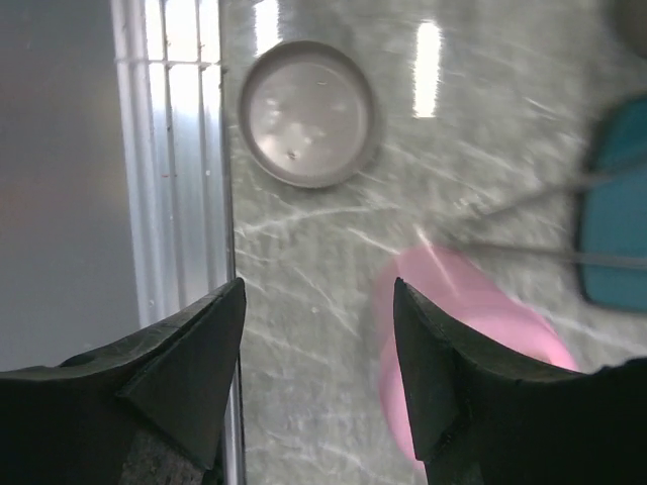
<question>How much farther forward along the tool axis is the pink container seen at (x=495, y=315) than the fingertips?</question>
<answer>0.8 in</answer>
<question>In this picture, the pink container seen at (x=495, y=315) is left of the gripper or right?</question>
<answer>Right</answer>
